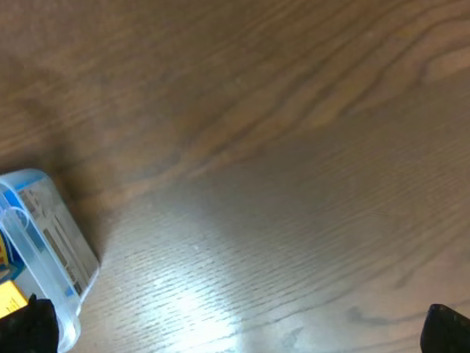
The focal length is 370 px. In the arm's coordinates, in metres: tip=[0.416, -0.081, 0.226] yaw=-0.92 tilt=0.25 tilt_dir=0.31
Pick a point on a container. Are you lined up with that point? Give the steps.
Container: pixel (56, 271)
Going straight down, the gripper lands at: (218, 183)
Offset right in the image ~ -0.117 m
Offset up in the image ~ -0.051 m
Image right, in the arm's axes = (cos(yaw), sin(yaw)) = (cos(-0.92), sin(-0.92)) = (0.606, -0.796)
Image up, in the arm's axes = (-sin(yaw), cos(yaw)) = (0.796, 0.606)
Move = offset right * image right + offset up * image up = -0.117 * (0.606, -0.796) + (-0.051) * (0.796, 0.606) = (-0.111, 0.062) m
New position = tip + move = (0.416, -0.081) + (-0.111, 0.062) = (0.305, -0.019) m
Length of the move = sqrt((-0.111)**2 + 0.062**2) = 0.127 m
Lined up (within 0.02 m)? 0.127 >= 0.02, so no
